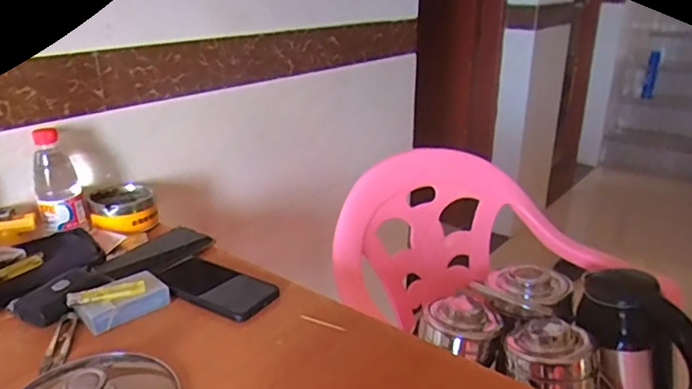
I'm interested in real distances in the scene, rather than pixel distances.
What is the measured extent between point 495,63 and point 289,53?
4.111 ft

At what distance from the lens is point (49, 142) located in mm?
778

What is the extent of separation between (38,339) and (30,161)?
317mm

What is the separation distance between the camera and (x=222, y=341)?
60.9 centimetres

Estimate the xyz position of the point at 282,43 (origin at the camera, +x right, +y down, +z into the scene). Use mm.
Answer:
(-126, -302, 1096)

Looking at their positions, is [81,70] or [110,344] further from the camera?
[81,70]

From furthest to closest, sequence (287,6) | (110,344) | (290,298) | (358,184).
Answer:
(287,6) → (358,184) → (290,298) → (110,344)

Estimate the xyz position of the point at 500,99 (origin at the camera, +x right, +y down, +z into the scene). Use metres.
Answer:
(0.659, -0.402, 2.335)

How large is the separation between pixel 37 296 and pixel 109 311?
9.4 centimetres

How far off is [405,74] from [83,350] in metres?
1.014

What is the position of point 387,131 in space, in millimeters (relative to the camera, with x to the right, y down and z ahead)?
(113, -170, 1473)

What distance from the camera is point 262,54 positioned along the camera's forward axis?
1.063 m

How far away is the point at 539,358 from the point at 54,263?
26.91 inches

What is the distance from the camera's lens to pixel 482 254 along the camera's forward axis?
3.578 ft

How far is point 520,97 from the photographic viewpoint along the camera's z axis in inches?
89.35

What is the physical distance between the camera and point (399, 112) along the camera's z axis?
1469 mm

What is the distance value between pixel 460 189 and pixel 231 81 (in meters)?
0.491

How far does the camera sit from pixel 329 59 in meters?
1.223

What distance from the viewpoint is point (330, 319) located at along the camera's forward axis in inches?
25.00

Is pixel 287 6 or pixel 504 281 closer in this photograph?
pixel 504 281

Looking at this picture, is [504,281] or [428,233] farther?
[428,233]

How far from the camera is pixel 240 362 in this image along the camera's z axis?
1.898 feet

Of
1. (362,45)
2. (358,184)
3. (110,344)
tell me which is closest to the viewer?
(110,344)
